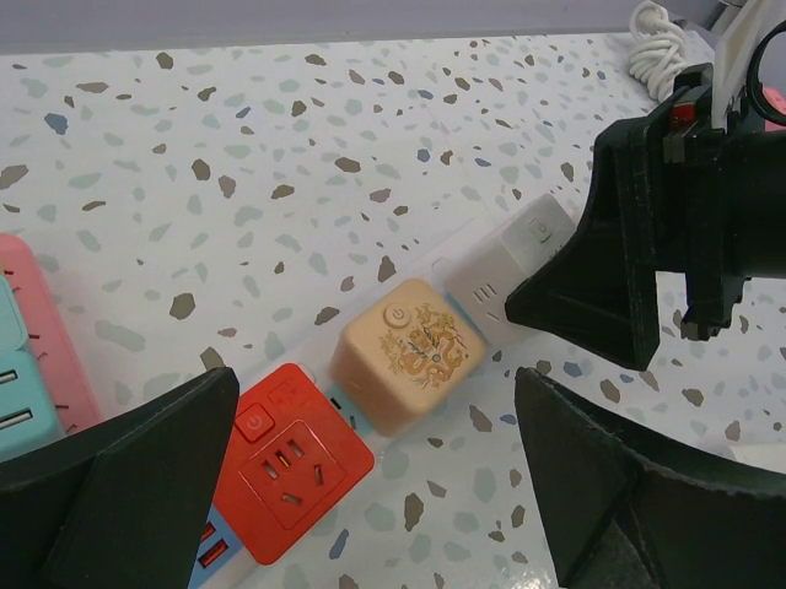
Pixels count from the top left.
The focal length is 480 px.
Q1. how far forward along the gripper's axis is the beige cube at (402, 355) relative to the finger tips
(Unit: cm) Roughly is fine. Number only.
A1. 5

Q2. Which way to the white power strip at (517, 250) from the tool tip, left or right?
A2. right

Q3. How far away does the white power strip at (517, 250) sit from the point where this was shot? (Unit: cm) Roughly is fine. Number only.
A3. 25

